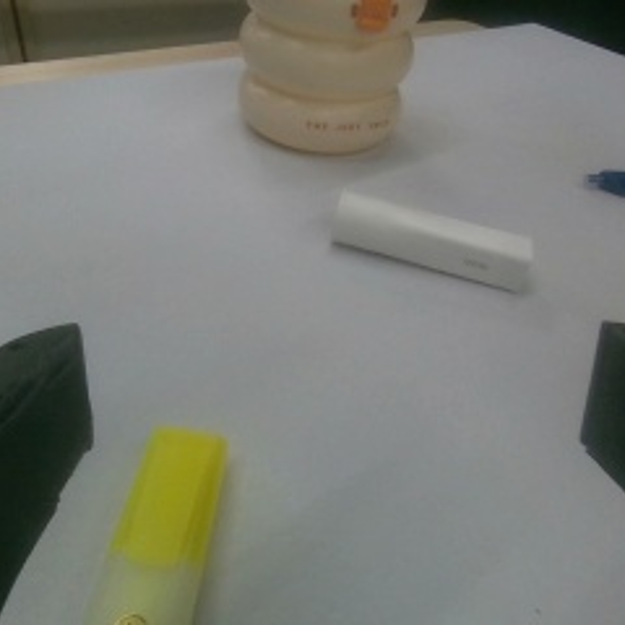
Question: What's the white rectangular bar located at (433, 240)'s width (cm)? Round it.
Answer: 2 centimeters

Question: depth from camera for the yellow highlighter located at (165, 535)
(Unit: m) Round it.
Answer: It's 0.14 meters away.

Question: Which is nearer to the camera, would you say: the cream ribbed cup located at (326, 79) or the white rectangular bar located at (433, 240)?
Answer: The white rectangular bar is nearer.

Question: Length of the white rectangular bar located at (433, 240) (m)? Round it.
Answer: Around 0.09 meters, longest side.

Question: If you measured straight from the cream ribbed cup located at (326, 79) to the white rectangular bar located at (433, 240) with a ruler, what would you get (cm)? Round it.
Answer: roughly 12 centimeters

